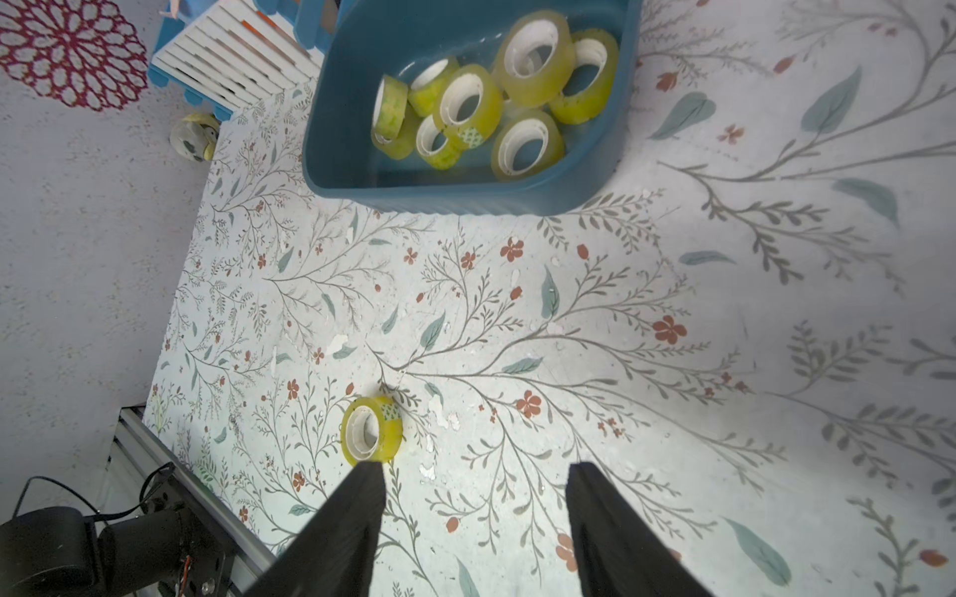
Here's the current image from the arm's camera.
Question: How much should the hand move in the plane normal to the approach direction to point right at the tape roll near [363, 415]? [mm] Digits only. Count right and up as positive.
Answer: [-89, -112]

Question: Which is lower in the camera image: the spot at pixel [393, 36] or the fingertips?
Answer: the fingertips

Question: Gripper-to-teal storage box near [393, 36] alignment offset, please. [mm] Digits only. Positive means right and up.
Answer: [-75, 146]

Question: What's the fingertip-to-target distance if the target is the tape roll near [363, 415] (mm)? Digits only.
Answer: 196

